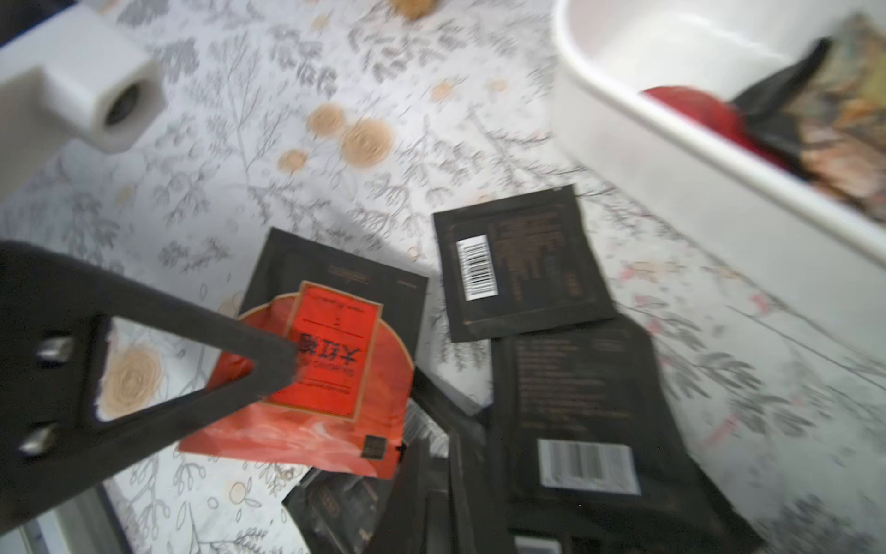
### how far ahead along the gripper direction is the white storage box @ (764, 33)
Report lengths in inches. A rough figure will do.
Around 7 in to go.

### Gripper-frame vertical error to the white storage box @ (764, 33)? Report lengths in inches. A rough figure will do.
It's 5 in up in the gripper's frame.

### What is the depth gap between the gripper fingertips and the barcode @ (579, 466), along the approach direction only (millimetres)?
18 mm ahead.

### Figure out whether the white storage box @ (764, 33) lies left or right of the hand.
Hmm, right.

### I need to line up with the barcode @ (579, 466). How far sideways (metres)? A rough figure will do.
Looks like 0.06 m right.

